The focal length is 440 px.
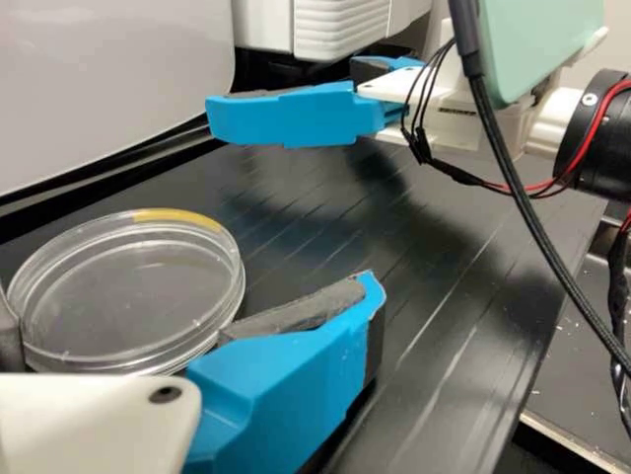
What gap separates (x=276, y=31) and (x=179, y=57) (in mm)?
102

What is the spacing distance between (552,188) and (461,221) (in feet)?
0.195

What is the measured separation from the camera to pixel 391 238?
0.264 meters

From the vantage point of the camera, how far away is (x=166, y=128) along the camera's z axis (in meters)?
0.362

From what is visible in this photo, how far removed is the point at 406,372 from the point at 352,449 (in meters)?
0.042

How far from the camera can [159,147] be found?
14.24 inches

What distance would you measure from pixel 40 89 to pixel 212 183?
0.382 ft

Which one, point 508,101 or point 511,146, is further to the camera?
point 511,146

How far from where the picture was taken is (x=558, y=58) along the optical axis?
20.0cm

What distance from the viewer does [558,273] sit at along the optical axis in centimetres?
17.0

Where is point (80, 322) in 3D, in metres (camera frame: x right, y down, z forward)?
(-0.105, 0.039, 0.203)

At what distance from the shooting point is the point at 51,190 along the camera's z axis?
12.08 inches

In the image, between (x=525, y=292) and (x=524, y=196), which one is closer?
(x=524, y=196)

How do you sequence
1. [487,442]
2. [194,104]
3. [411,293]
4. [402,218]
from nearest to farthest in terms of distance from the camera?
1. [487,442]
2. [411,293]
3. [402,218]
4. [194,104]

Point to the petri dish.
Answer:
[128,291]

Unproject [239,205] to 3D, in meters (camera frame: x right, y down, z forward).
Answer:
(-0.048, -0.020, 0.290)

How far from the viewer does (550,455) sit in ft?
0.930

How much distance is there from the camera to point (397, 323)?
20.9cm
